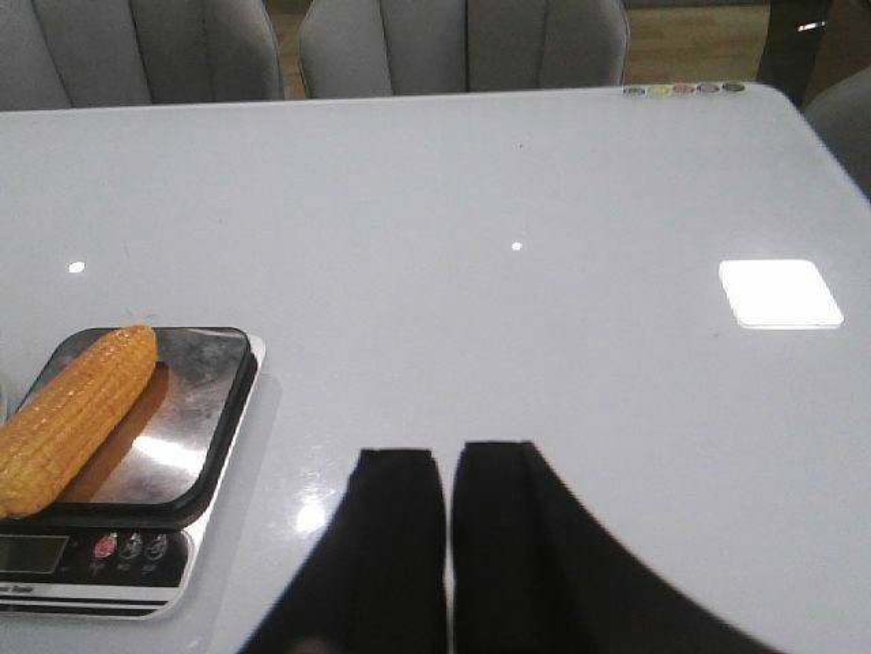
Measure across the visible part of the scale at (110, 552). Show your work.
Actual size ≈ 19.2 cm
Opposite edges: (73, 615), (169, 327)
Size in the image = √((169 - 73)² + (615 - 327)²) = 304 px
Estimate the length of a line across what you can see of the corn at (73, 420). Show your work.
Actual size ≈ 4.4 cm
Opposite edges: (39, 392), (101, 443)
Size in the image = √((101 - 39)² + (443 - 392)²) = 80 px
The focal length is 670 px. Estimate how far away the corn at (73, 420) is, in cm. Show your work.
Distance = focal length × actual size / size in the image = 670 × 4.4 / 80 = 36.9 cm
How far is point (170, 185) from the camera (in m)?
0.696
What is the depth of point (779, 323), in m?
0.487
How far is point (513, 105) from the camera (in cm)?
77.7
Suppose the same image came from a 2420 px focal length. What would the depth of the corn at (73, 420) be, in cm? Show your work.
Distance = focal length × actual size / size in the image = 2420 × 4.4 / 80 = 133.1 cm
